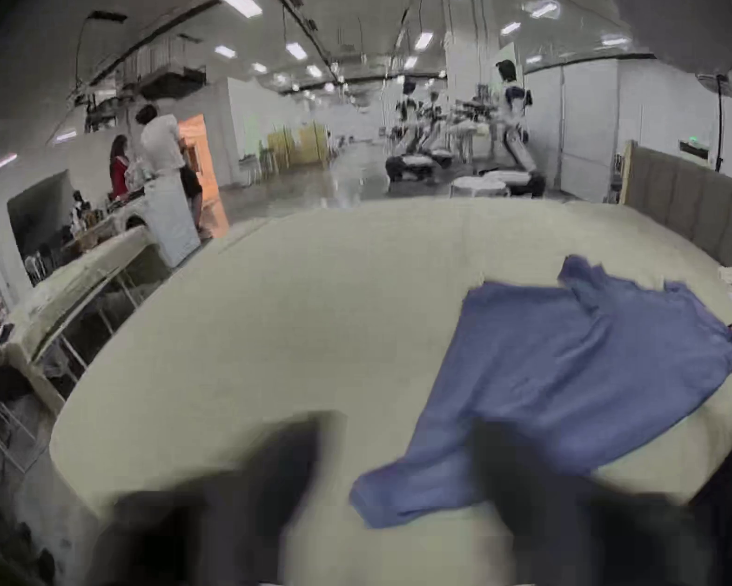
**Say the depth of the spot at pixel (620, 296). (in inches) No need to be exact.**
13 in

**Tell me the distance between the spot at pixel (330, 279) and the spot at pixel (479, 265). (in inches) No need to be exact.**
12 in

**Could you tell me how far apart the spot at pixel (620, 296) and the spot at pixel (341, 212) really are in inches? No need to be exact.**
35 in

